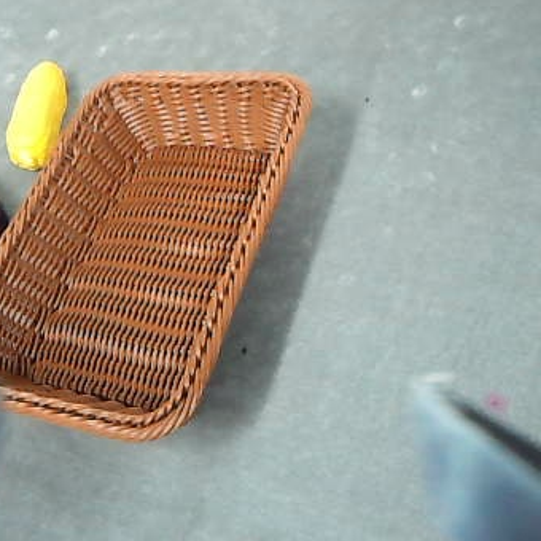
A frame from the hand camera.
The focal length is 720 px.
claw tip to the wicker basket near 94,315 distance ... 41.0cm
